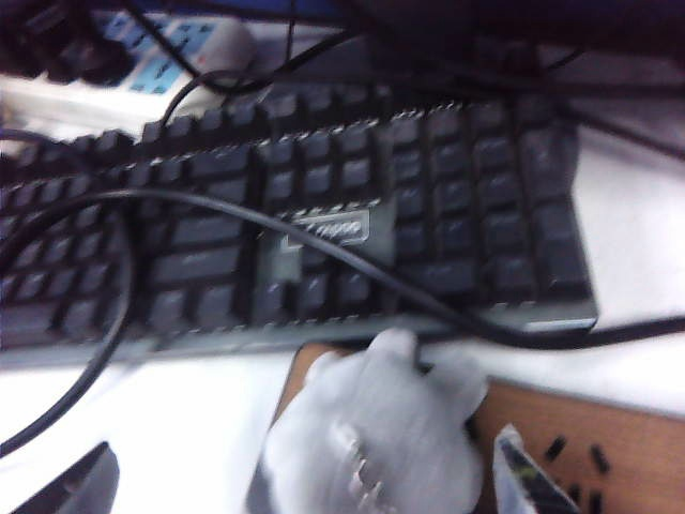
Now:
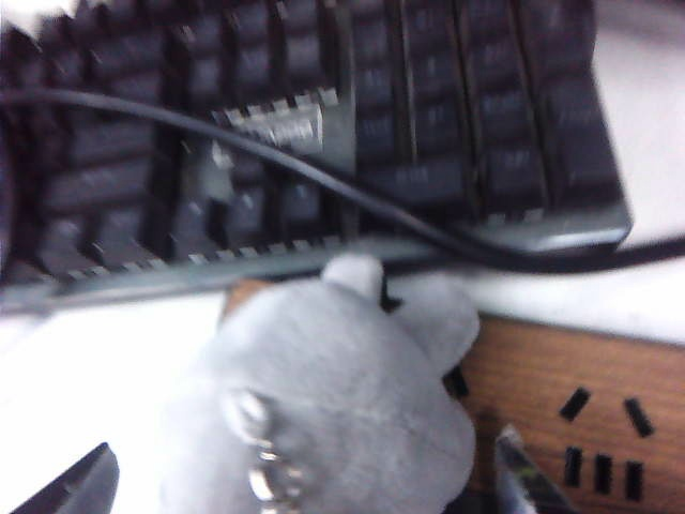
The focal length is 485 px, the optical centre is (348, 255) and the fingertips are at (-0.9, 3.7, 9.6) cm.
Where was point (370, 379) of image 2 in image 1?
[419, 420]
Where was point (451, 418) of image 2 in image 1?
[468, 451]
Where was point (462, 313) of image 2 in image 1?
[476, 377]
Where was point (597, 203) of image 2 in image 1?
[574, 299]
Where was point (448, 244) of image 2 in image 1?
[465, 324]
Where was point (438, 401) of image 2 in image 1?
[459, 439]
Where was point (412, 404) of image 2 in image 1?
[445, 437]
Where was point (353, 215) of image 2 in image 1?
[393, 299]
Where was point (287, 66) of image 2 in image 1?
[343, 180]
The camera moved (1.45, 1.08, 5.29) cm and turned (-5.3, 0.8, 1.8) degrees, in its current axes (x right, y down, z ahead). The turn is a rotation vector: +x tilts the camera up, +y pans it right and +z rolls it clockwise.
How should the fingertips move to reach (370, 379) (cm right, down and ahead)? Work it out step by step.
In image 1: (419, 420)
Lens distortion: small
With the camera's turn undone = (419, 420) rotated by (5.3, -0.8, -1.8) degrees = (415, 369)
Disparity in x = 415 - 370 = 45 px
Pixels from centre = 415 - 348 = 67 px
Depth = (focal length × move right - pixels from centre × move ahead) / disparity = (485 × 1.45 - 67 × 5.29) / 45 = (703.25 - 354.43) / 45 = 348.82 / 45 = 7.8 cm
Right of the camera = (x - centre x) × depth / focal length = (370 - 348) × 7.8 / 485 = 0.4 cm
Down from the camera = (y - centre y) × depth / focal length = (379 - 255) × 7.8 / 485 = 2.0 cm
From the fingertips = (right, down, depth) - fingertips = (0.4, 2.0, 7.8) - (-0.9, 3.7, 9.6) = (1.3, -1.7, -1.8) cm
Would closing now pinch that exact spot? no
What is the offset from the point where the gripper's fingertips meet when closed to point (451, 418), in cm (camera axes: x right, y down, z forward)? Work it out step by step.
In image 1: (468, 451)
Lens distortion: small
With the camera's turn undone = (468, 451) rotated by (5.3, -0.8, -1.8) degrees = (462, 396)
Disparity in y = 396 - 418 = -22 px
Pixels from centre = 396 - 255 = 141 px
Depth = (focal length × move down - pixels from centre × move ahead) / disparity = (485 × 1.08 - 141 × 5.29) / (-22) = (523.8 - 745.89) / (-22) = -222.09 / (-22) = 10.1 cm
Right of the camera = (x - centre x) × depth / focal length = (451 - 348) × 10.1 / 485 = 2.1 cm
Down from the camera = (y - centre y) × depth / focal length = (418 - 255) × 10.1 / 485 = 3.4 cm
From the fingertips = (right, down, depth) - fingertips = (2.1, 3.4, 10.1) - (-0.9, 3.7, 9.6) = (3.0, -0.3, 0.5) cm
Would closing now pinch that exact spot? maybe
